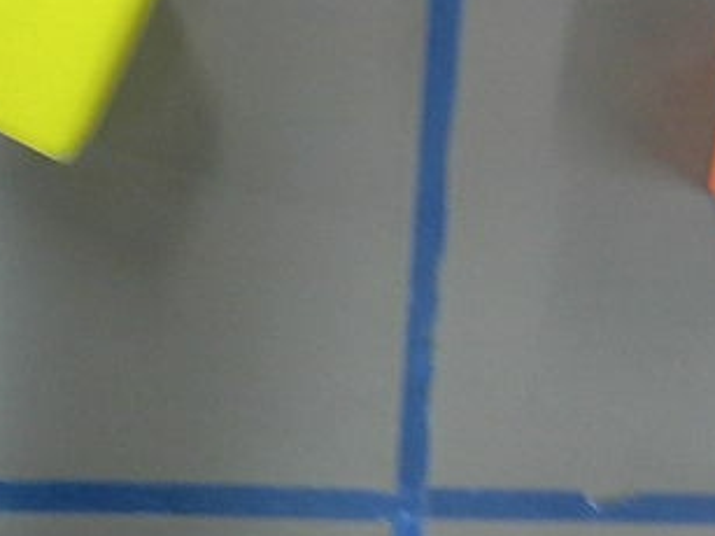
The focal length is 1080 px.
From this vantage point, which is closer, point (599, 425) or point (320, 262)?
point (320, 262)

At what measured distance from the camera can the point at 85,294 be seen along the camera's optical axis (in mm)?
301

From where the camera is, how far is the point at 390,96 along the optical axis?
301 mm

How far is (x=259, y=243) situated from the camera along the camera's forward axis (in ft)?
1.000

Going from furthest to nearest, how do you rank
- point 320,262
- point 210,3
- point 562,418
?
1. point 562,418
2. point 320,262
3. point 210,3

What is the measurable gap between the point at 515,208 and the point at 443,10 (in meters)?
0.061

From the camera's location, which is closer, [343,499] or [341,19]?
[341,19]

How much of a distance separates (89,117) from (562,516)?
18.9cm

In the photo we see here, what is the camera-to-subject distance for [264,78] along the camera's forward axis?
0.295 m

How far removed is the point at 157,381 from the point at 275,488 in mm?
48

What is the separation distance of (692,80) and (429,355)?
110mm

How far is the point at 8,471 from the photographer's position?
0.310 metres

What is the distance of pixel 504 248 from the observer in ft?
1.033

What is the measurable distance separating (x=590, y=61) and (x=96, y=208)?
5.70 inches

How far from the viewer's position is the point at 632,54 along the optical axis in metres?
0.306

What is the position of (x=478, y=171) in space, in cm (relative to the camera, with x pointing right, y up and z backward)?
(3.5, 2.8, -30.9)

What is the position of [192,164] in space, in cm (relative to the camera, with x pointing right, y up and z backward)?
(-4.6, 2.9, -29.7)

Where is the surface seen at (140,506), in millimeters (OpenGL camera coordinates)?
(-63, -69, -317)

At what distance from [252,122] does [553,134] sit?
0.086 metres

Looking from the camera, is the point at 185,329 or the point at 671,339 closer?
the point at 185,329

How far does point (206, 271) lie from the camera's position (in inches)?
11.99

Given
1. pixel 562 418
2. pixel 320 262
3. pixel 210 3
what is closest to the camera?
pixel 210 3

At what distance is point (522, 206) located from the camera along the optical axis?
1.026ft
